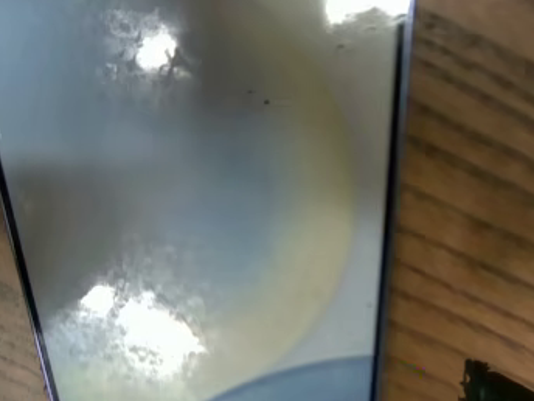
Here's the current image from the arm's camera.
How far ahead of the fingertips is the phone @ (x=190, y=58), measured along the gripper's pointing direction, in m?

approximately 0.020 m

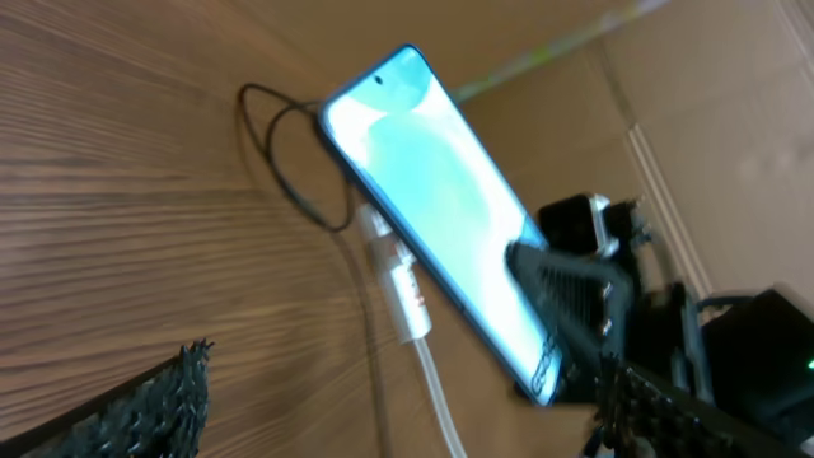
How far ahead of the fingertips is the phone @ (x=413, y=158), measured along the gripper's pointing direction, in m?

approximately 0.088 m

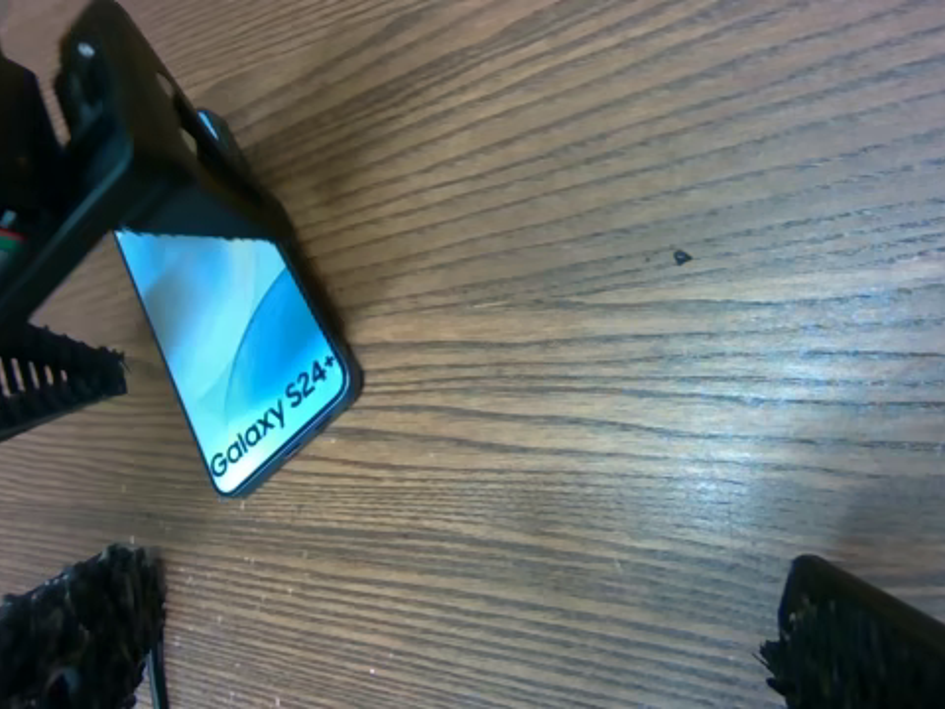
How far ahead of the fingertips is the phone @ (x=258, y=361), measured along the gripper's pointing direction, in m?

approximately 0.142 m

